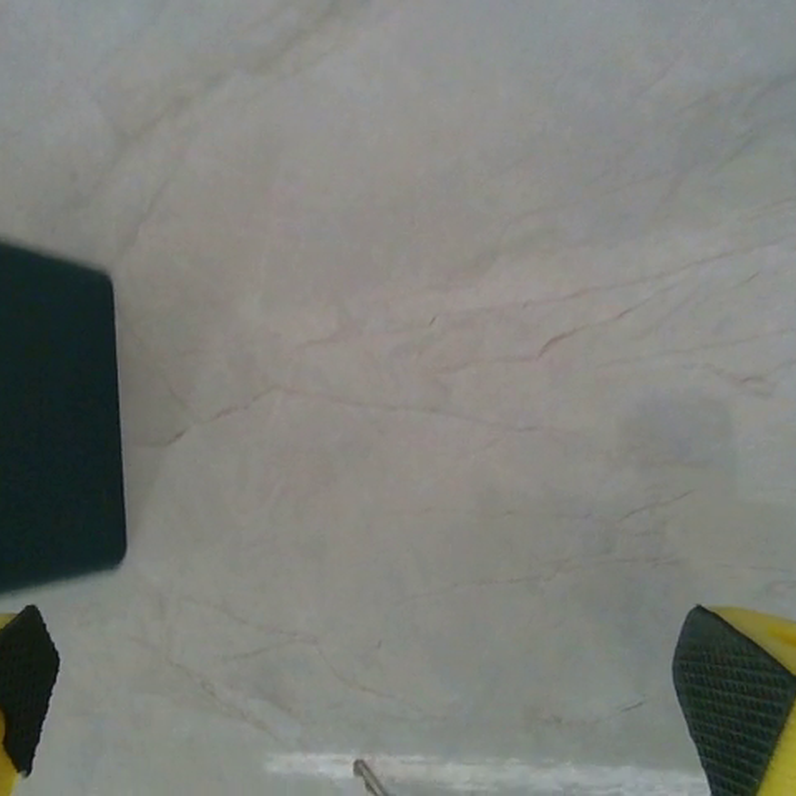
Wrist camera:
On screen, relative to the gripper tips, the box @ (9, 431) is higher.
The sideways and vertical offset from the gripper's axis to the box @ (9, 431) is 11.3 cm left and 3.0 cm down.
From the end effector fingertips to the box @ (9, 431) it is 16.4 cm.
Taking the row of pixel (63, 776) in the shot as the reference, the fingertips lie above it.
